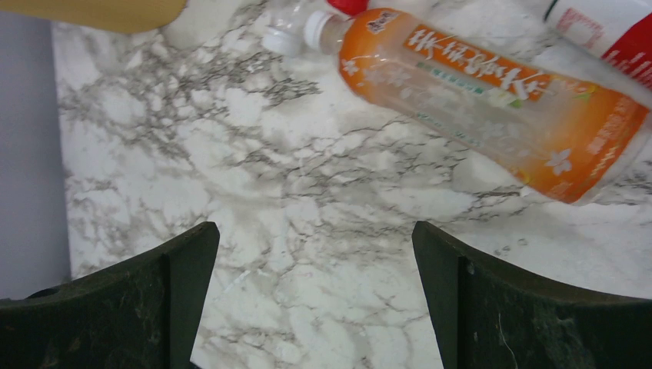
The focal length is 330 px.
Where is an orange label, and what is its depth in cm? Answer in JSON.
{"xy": [469, 59], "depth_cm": 19.1}
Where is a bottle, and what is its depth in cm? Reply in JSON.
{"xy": [560, 128], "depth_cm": 16.9}
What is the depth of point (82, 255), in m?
0.612
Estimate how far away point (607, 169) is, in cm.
16.2
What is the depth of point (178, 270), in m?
0.109
